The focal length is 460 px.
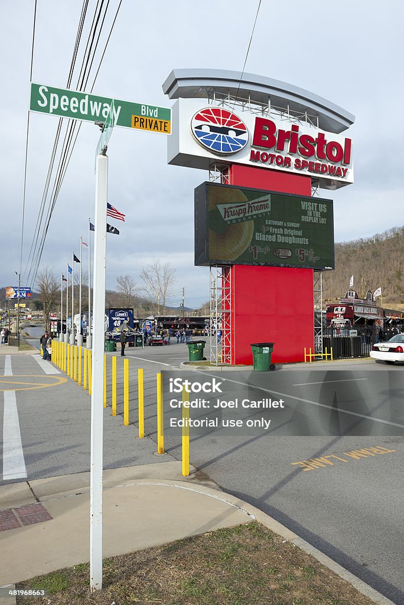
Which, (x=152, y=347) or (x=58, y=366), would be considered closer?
(x=58, y=366)

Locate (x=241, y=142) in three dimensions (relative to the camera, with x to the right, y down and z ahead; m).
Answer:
(1.83, -7.35, 21.14)

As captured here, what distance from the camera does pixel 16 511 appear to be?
473 cm

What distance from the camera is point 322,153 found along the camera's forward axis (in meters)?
23.9

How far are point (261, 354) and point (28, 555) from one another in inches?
613

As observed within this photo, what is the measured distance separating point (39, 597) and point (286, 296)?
19.6m

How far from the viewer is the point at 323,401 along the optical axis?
11.4 meters

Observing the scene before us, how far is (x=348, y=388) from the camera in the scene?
45.4 feet

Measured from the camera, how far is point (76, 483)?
225 inches

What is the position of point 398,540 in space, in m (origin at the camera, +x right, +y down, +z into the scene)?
(1.79, 2.16, 4.19)

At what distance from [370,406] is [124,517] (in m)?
7.89

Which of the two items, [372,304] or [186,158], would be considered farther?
[372,304]

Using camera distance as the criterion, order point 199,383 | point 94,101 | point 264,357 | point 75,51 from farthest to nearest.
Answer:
point 264,357 → point 199,383 → point 75,51 → point 94,101

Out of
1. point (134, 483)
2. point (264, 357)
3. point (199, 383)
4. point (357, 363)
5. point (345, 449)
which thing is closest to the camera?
point (134, 483)

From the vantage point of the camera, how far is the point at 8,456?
6977 millimetres

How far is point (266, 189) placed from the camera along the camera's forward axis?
72.9 ft

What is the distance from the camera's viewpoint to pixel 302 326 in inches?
882

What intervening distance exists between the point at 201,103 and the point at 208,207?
5012 millimetres

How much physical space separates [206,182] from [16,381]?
10.8m

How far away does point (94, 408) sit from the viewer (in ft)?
10.8

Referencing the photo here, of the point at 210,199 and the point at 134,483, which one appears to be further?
the point at 210,199

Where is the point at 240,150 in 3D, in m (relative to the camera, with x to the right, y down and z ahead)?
(1.75, -6.96, 21.17)

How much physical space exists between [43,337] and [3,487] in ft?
78.3
